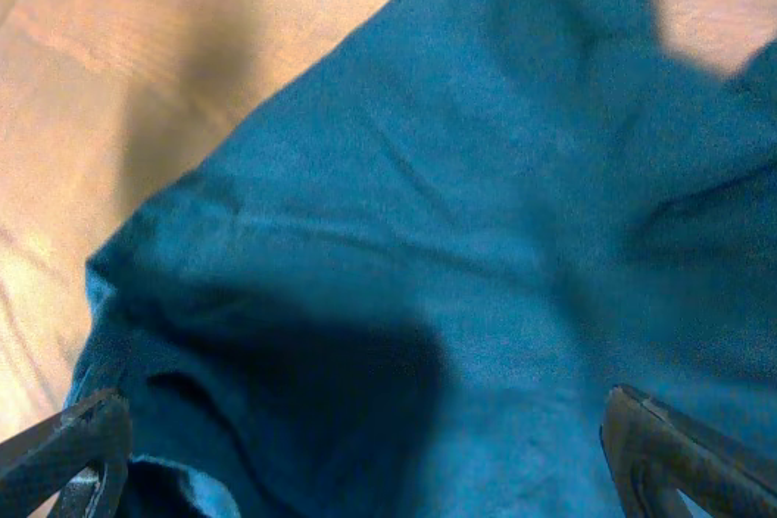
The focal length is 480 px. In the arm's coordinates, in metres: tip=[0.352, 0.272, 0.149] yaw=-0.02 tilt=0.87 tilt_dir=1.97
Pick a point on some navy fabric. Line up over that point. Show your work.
Navy fabric: at (456, 240)
Where the gripper would land: (505, 424)
Error right in the picture ≈ -0.016 m
Error up in the picture ≈ 0.093 m
Picture right, in the arm's axes = (cos(yaw), sin(yaw)) = (cos(-0.02), sin(-0.02)) = (1.000, -0.020)
Picture up, in the arm's axes = (-sin(yaw), cos(yaw)) = (0.020, 1.000)
Move = error right * picture right + error up * picture up = -0.016 * (1.000, -0.020) + 0.093 * (0.020, 1.000) = (-0.014, 0.093) m
New position = tip + move = (0.352, 0.272) + (-0.014, 0.093) = (0.338, 0.365) m
Distance to move = sqrt((-0.014)^2 + 0.093^2) = 0.094 m
Lined up to begin with (within 0.02 m)? 0.094 >= 0.02, so no
